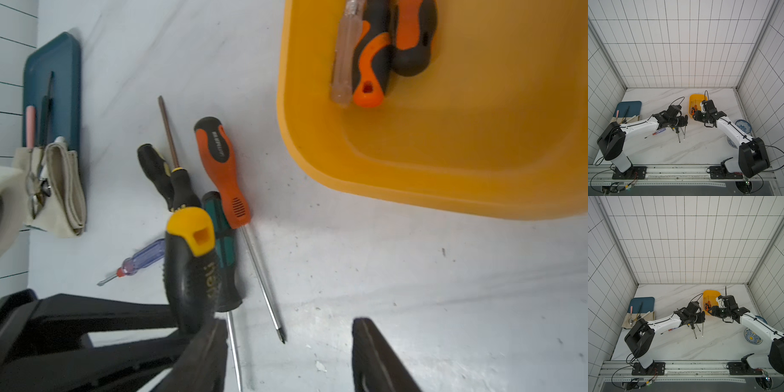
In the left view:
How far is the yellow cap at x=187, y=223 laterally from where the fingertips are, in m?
0.048 m left
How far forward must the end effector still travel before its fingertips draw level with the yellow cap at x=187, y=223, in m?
0.046 m
